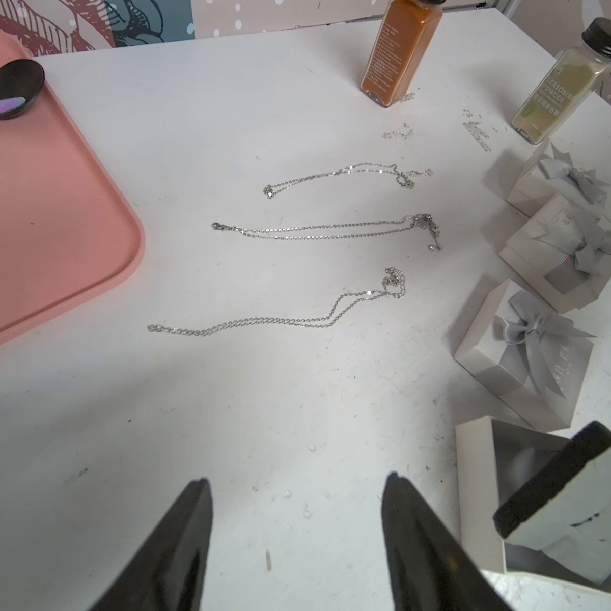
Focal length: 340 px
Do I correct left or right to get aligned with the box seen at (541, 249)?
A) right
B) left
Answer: A)
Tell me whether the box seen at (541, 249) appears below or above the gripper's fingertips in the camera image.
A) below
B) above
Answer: B)
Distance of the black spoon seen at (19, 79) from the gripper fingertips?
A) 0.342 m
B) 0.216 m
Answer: A)
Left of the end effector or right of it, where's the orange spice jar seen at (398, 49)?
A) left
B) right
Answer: B)
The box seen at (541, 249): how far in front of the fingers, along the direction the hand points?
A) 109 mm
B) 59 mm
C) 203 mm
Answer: C)
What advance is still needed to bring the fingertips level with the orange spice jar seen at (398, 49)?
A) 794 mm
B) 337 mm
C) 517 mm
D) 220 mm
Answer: B)
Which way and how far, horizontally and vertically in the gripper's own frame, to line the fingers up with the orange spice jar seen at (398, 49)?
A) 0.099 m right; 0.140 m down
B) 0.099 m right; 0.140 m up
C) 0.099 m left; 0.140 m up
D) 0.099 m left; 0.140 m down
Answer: B)
